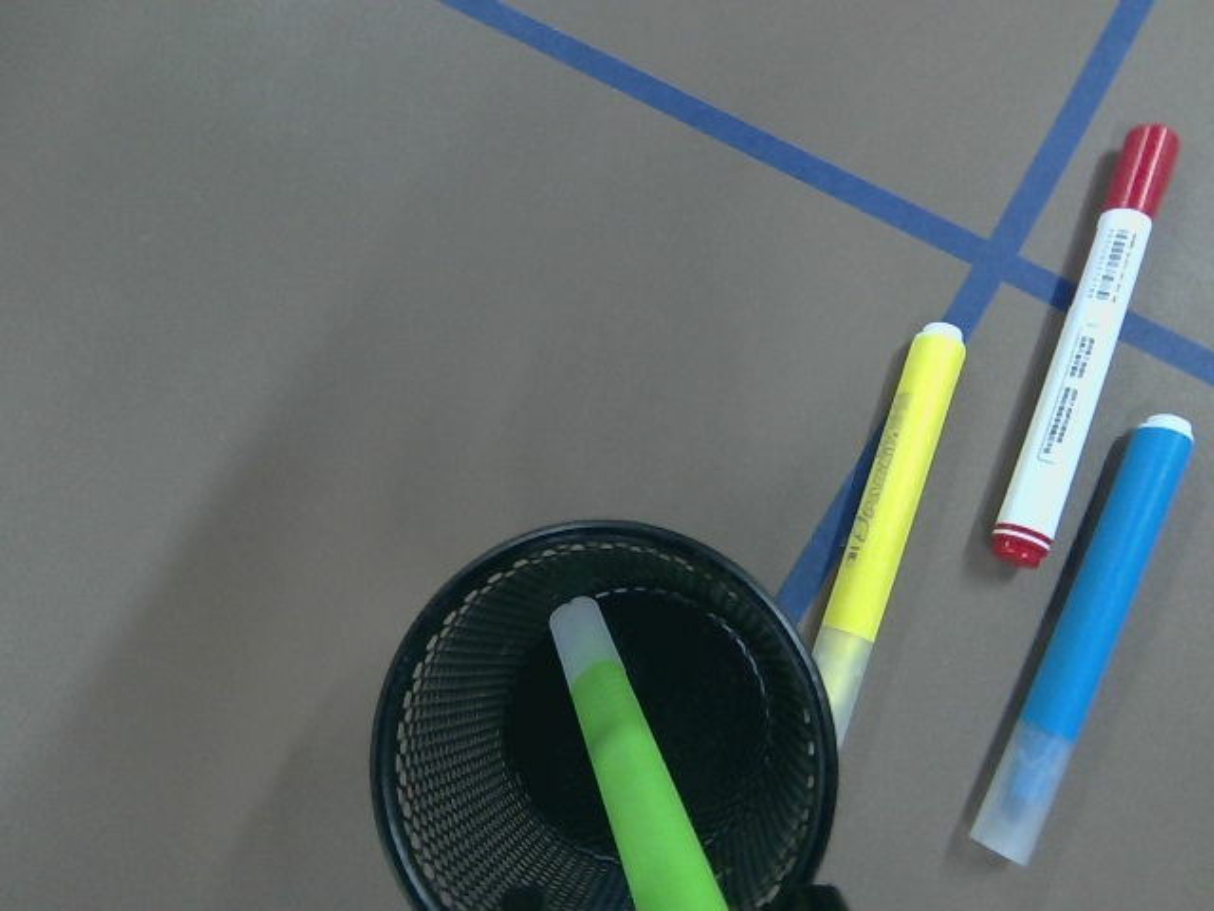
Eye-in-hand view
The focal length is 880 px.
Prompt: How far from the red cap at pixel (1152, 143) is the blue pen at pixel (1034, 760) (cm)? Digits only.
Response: 18.8

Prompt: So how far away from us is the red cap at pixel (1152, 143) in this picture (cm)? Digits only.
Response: 26.9

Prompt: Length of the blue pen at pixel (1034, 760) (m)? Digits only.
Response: 0.132

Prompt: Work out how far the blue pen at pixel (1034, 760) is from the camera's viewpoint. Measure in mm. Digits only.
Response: 236

